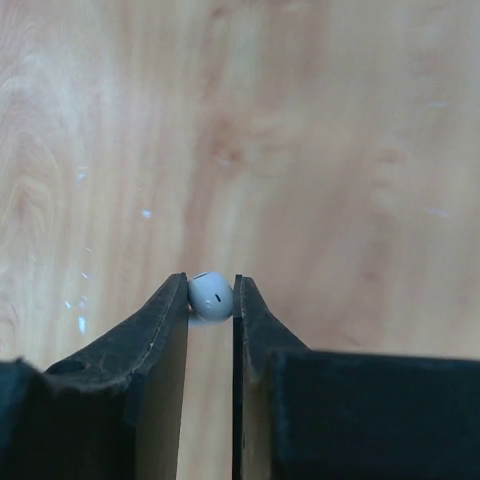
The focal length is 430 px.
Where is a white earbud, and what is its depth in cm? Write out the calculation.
Position in the image: (209, 289)
Edges: (211, 272), (211, 320)
Size in pixels = 320 − 272 = 48 px
Real size ≈ 1.6 cm
Depth = focal length × real size / size in pixels = 430 × 1.6 / 48 = 14.3 cm
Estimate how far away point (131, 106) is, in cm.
23.1
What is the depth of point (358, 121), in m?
0.252
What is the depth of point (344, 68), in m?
0.248
